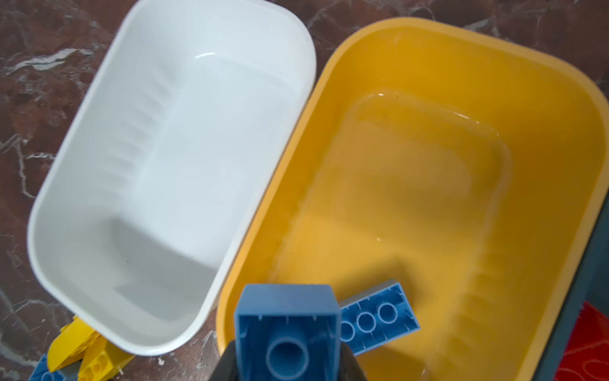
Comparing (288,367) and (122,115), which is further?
(122,115)

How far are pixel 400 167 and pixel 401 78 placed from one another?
0.064 meters

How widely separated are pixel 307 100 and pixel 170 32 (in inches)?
6.00

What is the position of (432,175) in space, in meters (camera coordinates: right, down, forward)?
(0.100, -0.010, 0.218)

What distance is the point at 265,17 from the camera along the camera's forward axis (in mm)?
197

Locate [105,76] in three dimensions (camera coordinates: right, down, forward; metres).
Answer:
(-0.158, -0.084, 0.198)

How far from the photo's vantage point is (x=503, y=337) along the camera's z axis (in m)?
0.155

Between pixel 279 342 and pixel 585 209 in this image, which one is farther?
pixel 585 209

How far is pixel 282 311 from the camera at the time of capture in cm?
7.6

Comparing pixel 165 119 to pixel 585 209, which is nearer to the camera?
pixel 585 209

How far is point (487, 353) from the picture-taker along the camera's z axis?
0.159m

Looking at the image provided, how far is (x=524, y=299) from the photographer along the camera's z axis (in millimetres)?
155

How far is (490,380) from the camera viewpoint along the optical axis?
5.86 inches

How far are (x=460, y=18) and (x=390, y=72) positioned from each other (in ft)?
0.303

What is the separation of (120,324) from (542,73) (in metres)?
0.306

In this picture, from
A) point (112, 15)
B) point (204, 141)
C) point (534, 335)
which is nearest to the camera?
point (534, 335)

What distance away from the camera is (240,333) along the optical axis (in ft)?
0.255

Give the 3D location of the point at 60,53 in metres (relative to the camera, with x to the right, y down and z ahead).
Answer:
(-0.286, -0.150, 0.290)

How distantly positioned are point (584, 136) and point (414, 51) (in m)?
0.105

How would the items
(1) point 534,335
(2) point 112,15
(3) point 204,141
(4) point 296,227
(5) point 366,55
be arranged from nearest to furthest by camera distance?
(1) point 534,335, (5) point 366,55, (4) point 296,227, (3) point 204,141, (2) point 112,15

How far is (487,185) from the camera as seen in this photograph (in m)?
0.212

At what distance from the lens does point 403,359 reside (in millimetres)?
198

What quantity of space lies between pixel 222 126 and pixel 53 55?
23.8 cm
